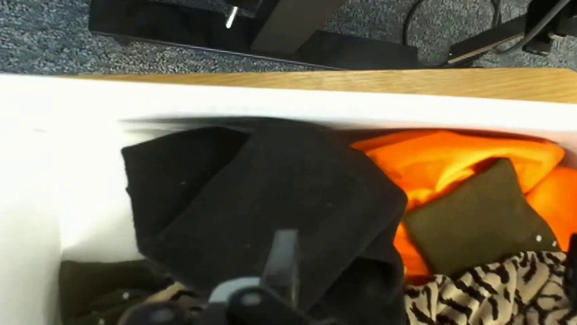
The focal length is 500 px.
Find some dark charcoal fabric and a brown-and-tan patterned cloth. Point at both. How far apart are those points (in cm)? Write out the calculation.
Dark charcoal fabric: at (282, 194), depth ≈ 22.4 cm
Brown-and-tan patterned cloth: at (487, 313), depth ≈ 29.0 cm
Offset in the image plane ≈ 13.1 cm
Depth offset = 29.0 − 22.4 = 6.6 cm
Total distance = √(offset in the image plane² + depth offset²) = √(13.1² + 6.6²) = 14.7 cm
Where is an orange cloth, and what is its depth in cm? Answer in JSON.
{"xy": [439, 157], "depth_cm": 28.2}
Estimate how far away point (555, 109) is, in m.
0.210
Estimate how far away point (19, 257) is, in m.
0.229
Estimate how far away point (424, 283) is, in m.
0.299
